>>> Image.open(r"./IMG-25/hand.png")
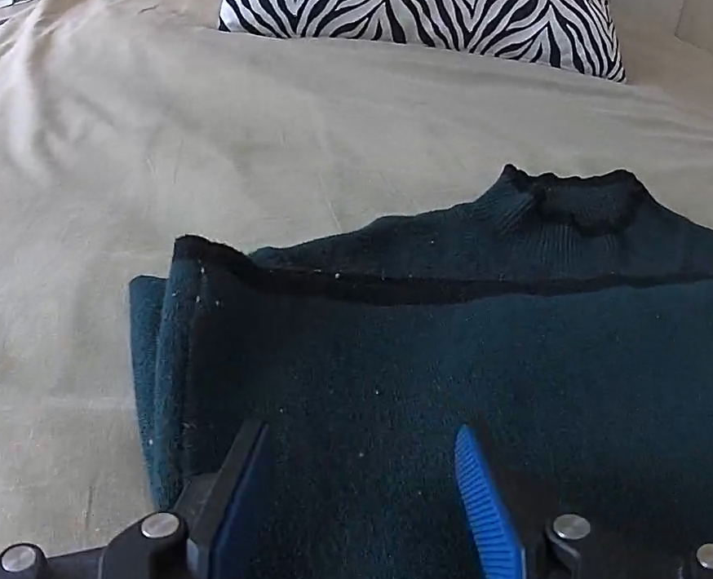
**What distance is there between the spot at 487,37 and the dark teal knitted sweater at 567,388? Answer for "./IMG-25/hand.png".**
56.3 centimetres.

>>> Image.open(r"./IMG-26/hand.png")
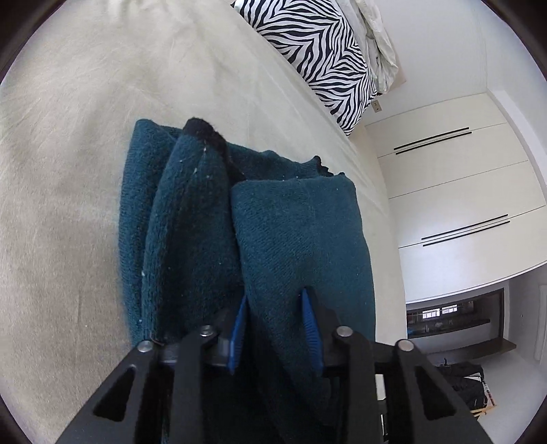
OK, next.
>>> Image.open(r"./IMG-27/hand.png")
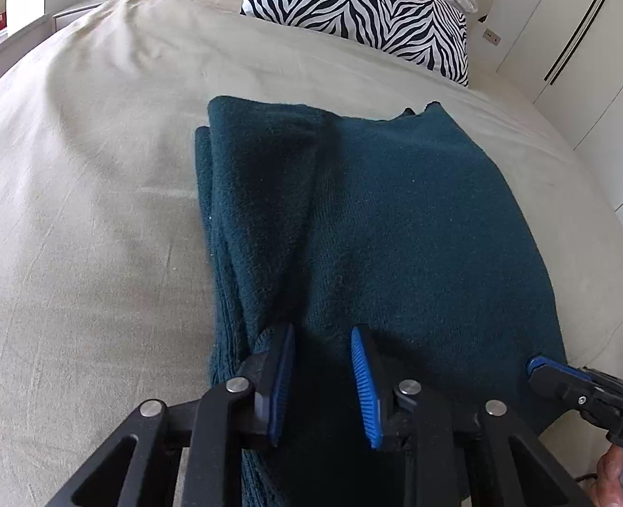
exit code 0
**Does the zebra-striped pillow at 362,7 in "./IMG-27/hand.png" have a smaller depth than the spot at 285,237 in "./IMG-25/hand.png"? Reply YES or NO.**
NO.

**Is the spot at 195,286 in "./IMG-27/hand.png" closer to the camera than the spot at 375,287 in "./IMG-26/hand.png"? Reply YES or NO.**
YES.

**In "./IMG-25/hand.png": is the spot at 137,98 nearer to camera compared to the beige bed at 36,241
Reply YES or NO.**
NO.

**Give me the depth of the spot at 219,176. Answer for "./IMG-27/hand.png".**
14.0 centimetres.

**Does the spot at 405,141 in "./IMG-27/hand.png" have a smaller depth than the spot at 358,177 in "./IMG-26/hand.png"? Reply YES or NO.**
YES.

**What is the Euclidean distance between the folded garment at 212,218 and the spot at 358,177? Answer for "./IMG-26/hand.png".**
53.4 centimetres.

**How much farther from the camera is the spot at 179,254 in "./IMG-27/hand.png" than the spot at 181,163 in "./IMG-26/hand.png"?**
5.2 centimetres.

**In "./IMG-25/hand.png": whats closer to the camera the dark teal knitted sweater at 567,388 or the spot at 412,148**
The dark teal knitted sweater at 567,388.

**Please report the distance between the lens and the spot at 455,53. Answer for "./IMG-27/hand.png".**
53.6 centimetres.

